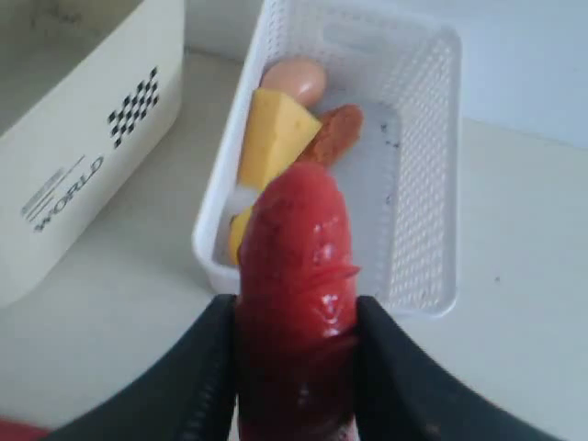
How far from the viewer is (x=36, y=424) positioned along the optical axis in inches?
10.52

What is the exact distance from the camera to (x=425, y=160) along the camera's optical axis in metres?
0.33

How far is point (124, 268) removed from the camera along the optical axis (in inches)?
12.42

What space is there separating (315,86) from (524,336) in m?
0.25

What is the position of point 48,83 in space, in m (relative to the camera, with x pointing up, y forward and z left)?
(0.095, 0.365, 0.194)

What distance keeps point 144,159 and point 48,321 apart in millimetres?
132

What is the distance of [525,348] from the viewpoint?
1.095 ft

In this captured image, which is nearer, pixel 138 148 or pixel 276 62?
pixel 138 148

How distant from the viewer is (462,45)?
1.072 ft

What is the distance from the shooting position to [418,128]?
0.36 meters

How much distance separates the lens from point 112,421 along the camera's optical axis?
6.3cm

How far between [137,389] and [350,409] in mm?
33

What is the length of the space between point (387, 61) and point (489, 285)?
194 millimetres

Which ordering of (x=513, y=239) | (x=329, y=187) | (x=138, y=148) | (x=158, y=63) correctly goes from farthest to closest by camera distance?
(x=513, y=239) > (x=138, y=148) > (x=158, y=63) > (x=329, y=187)

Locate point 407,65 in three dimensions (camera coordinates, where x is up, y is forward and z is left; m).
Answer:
(0.110, 0.366, -0.093)

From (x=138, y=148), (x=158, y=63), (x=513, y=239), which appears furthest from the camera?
(x=513, y=239)

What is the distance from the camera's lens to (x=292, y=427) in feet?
0.26

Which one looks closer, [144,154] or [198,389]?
[198,389]

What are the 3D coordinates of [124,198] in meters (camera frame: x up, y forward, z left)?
(0.003, 0.337, 0.124)

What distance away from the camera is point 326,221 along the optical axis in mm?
93

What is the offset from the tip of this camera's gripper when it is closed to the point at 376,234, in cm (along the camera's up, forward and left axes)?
(0.9, 23.2, -6.4)

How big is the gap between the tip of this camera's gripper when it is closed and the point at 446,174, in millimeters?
202

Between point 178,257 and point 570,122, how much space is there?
1.154 ft

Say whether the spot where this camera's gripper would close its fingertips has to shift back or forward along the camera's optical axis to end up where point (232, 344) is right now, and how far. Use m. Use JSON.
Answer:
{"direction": "back", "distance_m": 0.024}

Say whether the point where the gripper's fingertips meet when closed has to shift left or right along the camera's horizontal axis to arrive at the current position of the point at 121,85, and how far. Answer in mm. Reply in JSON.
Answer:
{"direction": "left", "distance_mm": 95}

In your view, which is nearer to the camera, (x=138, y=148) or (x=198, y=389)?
(x=198, y=389)
